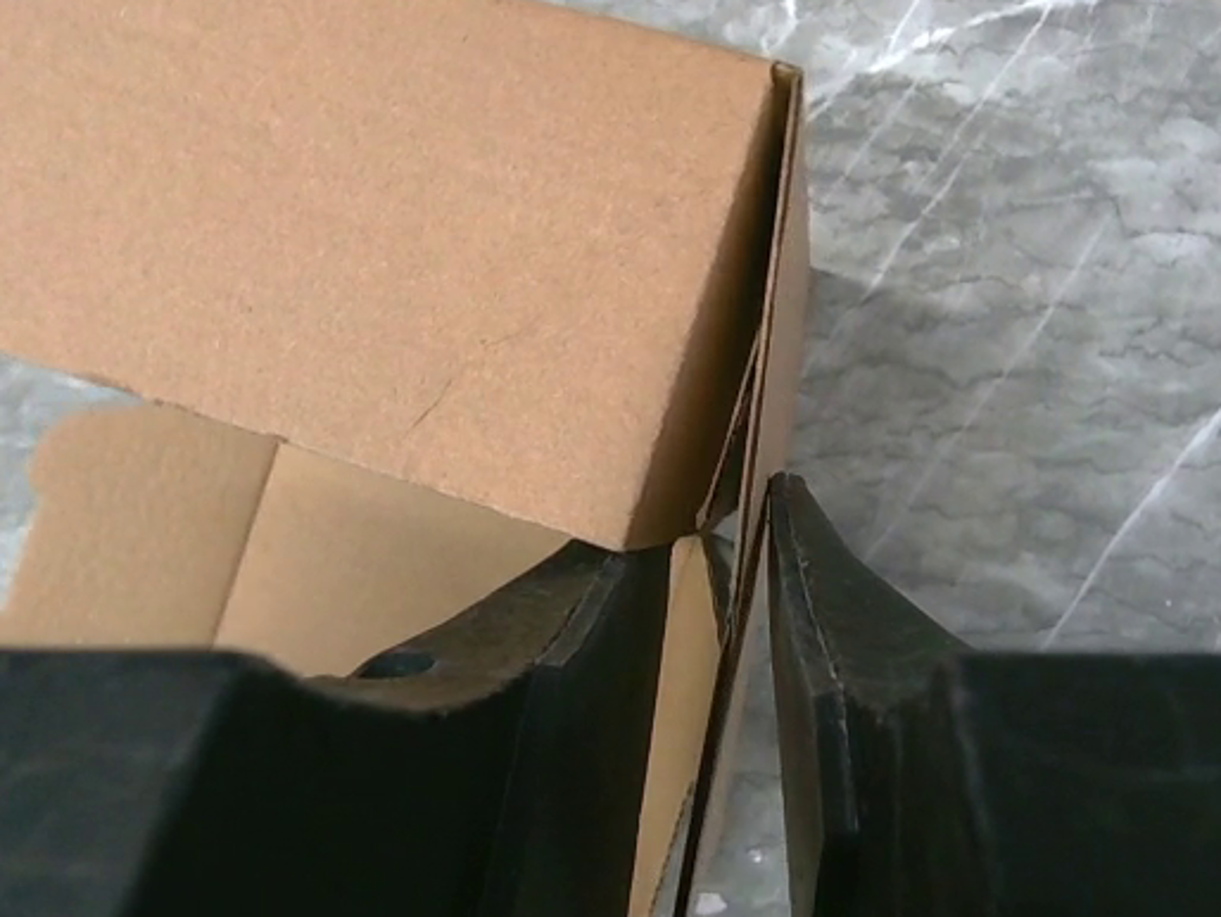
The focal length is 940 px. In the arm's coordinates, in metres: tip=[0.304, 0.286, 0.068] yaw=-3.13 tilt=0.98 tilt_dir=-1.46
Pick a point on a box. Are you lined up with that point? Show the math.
Box: pixel (433, 257)
Where the gripper would land if it went straight down: (716, 498)
Error right in the picture ≈ -0.026 m
Error up in the picture ≈ 0.030 m
Picture right, in the arm's axes = (cos(yaw), sin(yaw)) = (cos(-3.13), sin(-3.13)) = (-1.000, -0.012)
Picture up, in the arm's axes = (-sin(yaw), cos(yaw)) = (0.012, -1.000)
Move = error right × picture right + error up × picture up = -0.026 × (-1.000, -0.012) + 0.030 × (0.012, -1.000) = (0.026, -0.030) m
New position = tip + move = (0.304, 0.286) + (0.026, -0.030) = (0.330, 0.256) m
Distance to move = √(0.026² + (-0.030)²) = 0.040 m
Lined up (within 0.02 m)? 0.040 ≥ 0.02, so no
